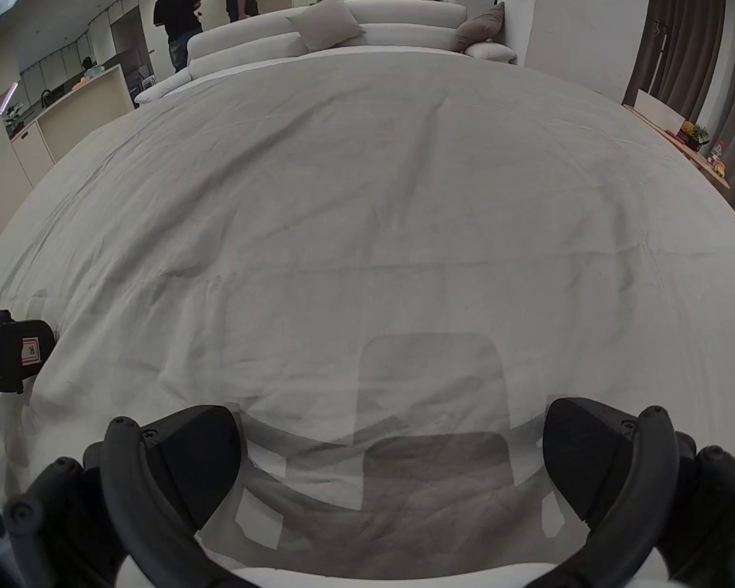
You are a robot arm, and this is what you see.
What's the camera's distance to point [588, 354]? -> 8.5 cm
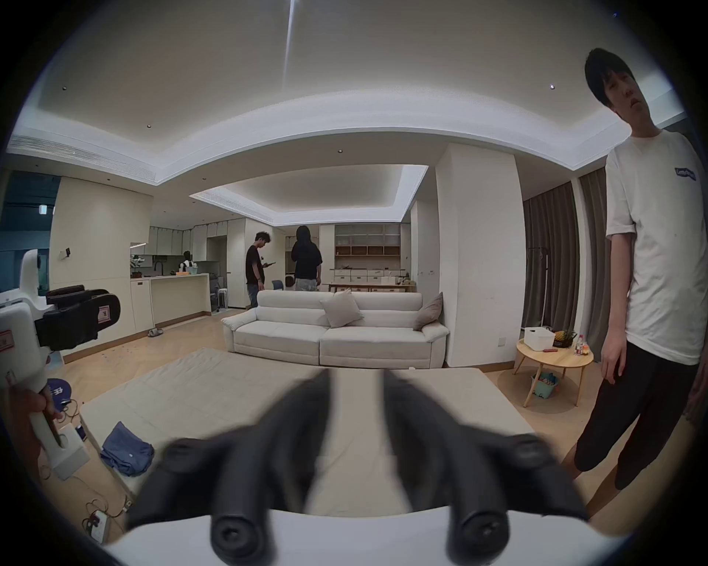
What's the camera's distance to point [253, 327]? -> 244.3 cm
